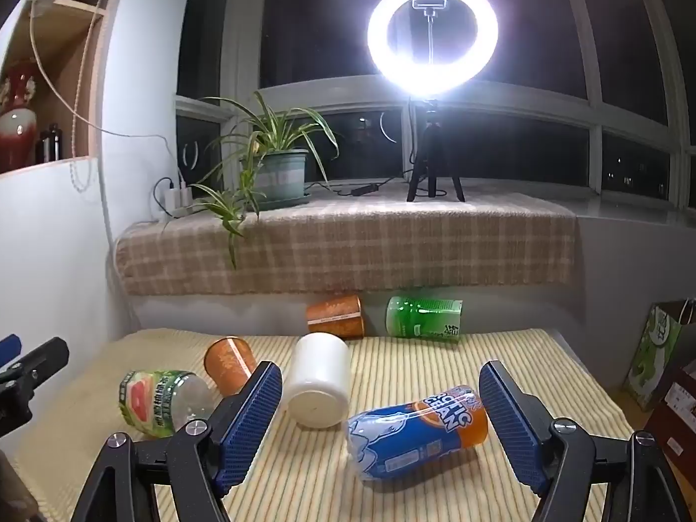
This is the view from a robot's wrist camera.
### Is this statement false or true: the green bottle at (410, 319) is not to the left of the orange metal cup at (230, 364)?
true

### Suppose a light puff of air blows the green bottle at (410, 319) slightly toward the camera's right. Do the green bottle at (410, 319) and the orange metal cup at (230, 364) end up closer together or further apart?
further apart

